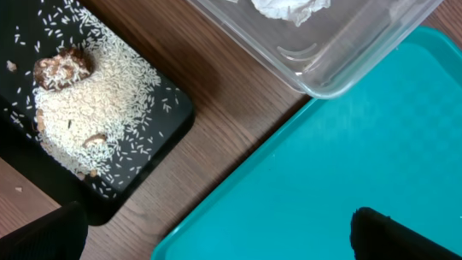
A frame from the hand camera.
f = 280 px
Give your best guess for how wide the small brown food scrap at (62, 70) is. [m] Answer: Approximately 0.031 meters.
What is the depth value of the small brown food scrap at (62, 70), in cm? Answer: It's roughly 28.3 centimeters from the lens.
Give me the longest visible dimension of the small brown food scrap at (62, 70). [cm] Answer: close to 6.1 centimeters
